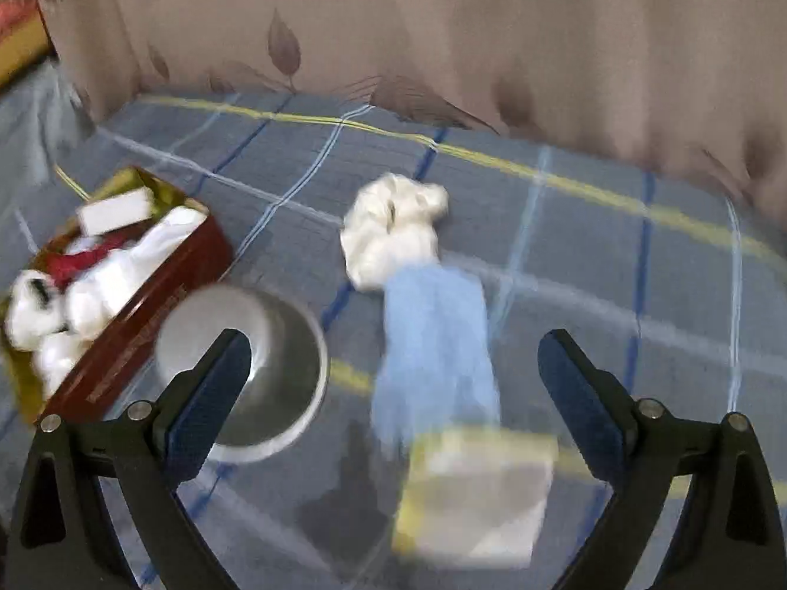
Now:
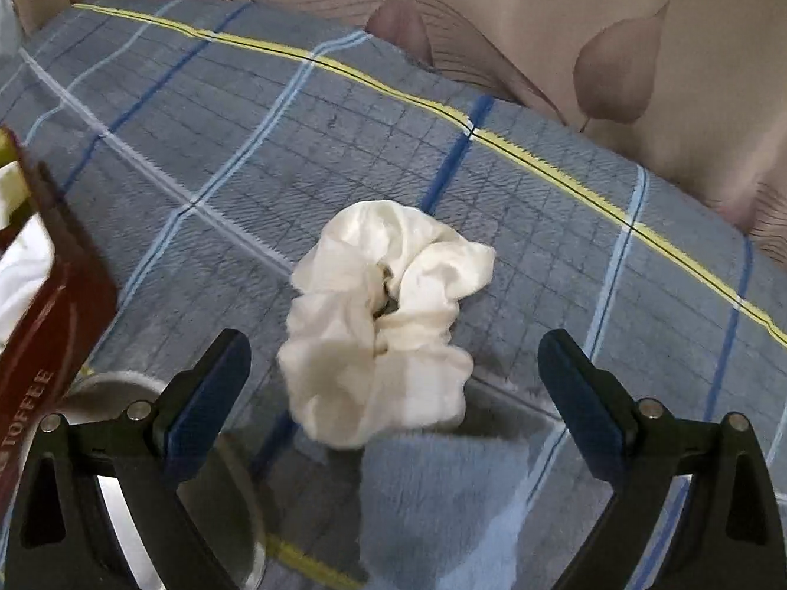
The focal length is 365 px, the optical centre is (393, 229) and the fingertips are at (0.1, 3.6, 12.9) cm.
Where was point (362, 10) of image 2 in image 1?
[366, 92]
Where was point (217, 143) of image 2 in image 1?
[289, 172]
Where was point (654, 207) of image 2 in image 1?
[561, 165]
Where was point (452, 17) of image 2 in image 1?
[419, 88]
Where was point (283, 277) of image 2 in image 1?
[338, 226]
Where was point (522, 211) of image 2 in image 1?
[471, 179]
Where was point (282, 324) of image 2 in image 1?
[339, 245]
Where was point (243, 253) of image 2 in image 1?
[314, 219]
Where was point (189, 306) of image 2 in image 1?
[285, 245]
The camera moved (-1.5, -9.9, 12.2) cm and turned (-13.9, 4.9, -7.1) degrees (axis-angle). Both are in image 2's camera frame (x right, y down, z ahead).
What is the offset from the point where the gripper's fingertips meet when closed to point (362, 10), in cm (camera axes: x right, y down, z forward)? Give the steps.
Same point in image 1: (366, 92)
Lens distortion: too large to triangulate
Depth by eye ≈ 20.7 cm
Right of the camera ≈ -2.0 cm
Down from the camera ≈ -14.4 cm
From the fingertips = (right, down, depth) - fingertips = (-2.0, -14.4, 20.7) - (0.1, 3.6, 12.9) = (-2.1, -18.0, 7.8) cm
Between the fingers? no
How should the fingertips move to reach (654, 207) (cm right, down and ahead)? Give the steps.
Same point in image 1: (561, 165)
Lens distortion: significant, but it mostly cancels in the depth
With the camera's turn undone = (561, 165) rotated by (13.9, -4.9, 7.1) degrees = (547, 93)
Parallax in y = 93 - 207 = -114 px
Pixels from centre = 93 - 229 = -136 px
Depth = (focal length · move down - pixels from centre · move ahead) / parallax = (365 · (-9.9) - (-136) · 12.2) / (-114) = (-3613.5 - (-1659.2)) / (-114) = -1954.3 / (-114) = 17.1 cm
Right of the camera ≈ 15.0 cm
Down from the camera ≈ -1.3 cm
From the fingertips = (right, down, depth) - fingertips = (15.0, -1.3, 17.1) - (0.1, 3.6, 12.9) = (14.9, -4.9, 4.2) cm
Between the fingers? no
